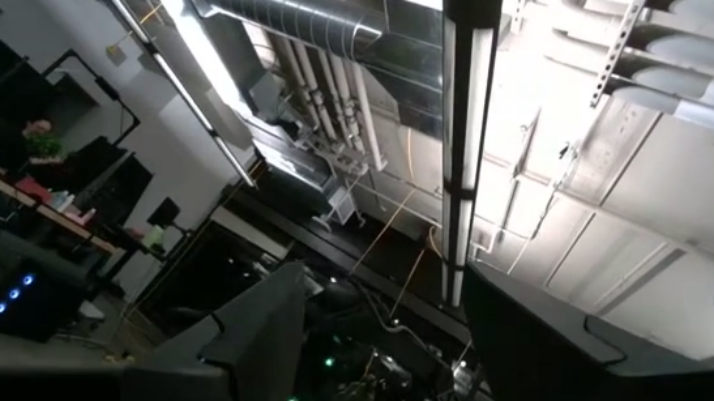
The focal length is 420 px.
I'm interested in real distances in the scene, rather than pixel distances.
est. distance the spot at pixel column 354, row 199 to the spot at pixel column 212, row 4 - 8.4 ft.
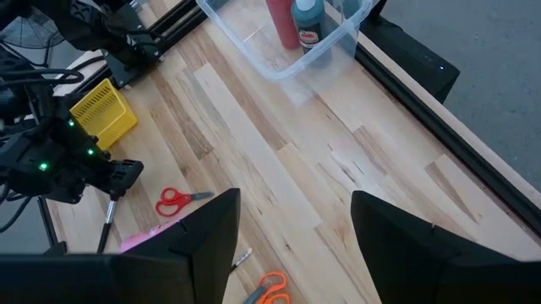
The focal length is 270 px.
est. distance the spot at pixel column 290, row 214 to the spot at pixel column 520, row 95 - 4.4 ft.
